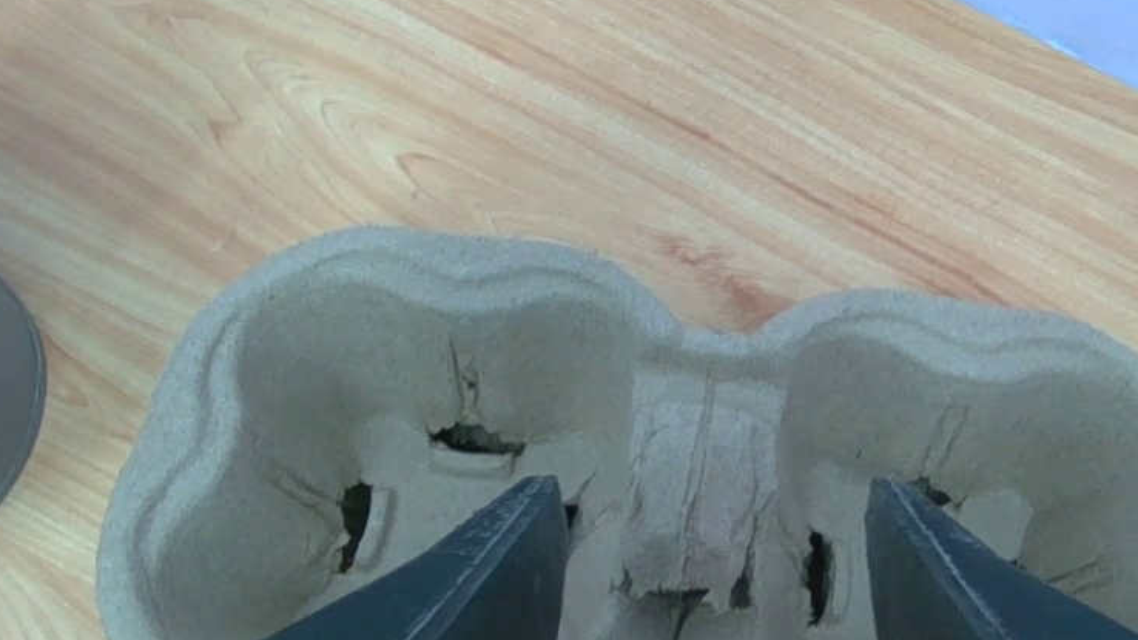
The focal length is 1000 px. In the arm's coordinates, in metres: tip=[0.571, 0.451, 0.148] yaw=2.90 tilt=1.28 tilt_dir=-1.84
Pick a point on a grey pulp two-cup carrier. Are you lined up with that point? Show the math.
Grey pulp two-cup carrier: at (694, 432)
Going straight down, the gripper lands at: (697, 576)
Offset right in the picture ≈ -0.001 m
Offset up in the picture ≈ 0.028 m
Picture right, in the arm's axes = (cos(yaw), sin(yaw)) = (cos(2.90), sin(2.90)) = (-0.971, 0.239)
Picture up, in the arm's axes = (-sin(yaw), cos(yaw)) = (-0.239, -0.971)
Move = offset right × picture right + offset up × picture up = -0.001 × (-0.971, 0.239) + 0.028 × (-0.239, -0.971) = (-0.006, -0.027) m
Goal = tip + move = (0.571, 0.451) + (-0.006, -0.027) = (0.565, 0.424) m
Length of the move = √((-0.006)² + (-0.027)²) = 0.028 m
Lined up (within 0.02 m)? 0.028 ≥ 0.02, so no
